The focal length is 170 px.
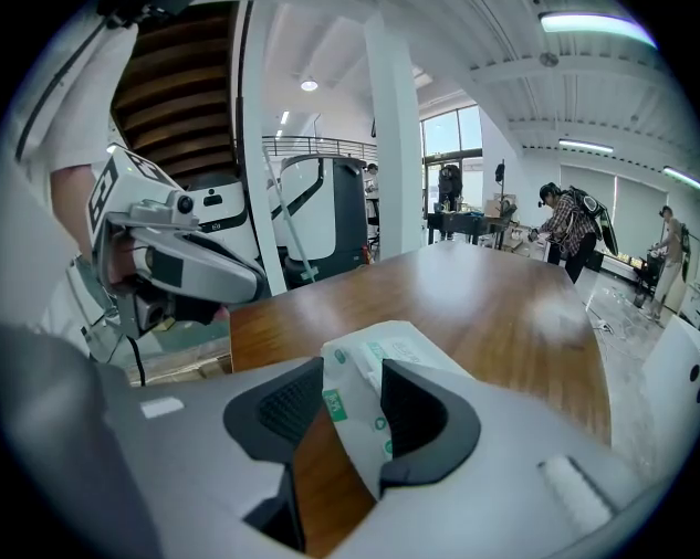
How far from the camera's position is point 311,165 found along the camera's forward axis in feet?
3.479

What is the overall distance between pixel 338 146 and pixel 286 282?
6912 mm

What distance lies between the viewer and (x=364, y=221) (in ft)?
4.526

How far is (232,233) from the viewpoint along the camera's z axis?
127.9cm

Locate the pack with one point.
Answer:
[406, 360]

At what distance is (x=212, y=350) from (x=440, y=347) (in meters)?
1.066

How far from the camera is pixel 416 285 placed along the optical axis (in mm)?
382

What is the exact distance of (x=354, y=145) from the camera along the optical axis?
590.7 cm

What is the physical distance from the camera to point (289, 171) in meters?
1.069

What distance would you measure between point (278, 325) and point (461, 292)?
1.270 ft

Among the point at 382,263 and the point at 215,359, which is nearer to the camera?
the point at 382,263

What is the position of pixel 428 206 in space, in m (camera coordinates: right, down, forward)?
(2.962, -2.774, 5.649)

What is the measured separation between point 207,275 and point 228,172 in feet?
8.875

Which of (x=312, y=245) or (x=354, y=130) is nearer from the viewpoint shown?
(x=312, y=245)

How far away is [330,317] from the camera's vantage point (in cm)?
29.5

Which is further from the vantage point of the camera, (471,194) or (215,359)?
(471,194)

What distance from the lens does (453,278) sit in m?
0.398

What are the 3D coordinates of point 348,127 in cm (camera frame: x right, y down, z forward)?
(-4.7, -615.9, 534.7)
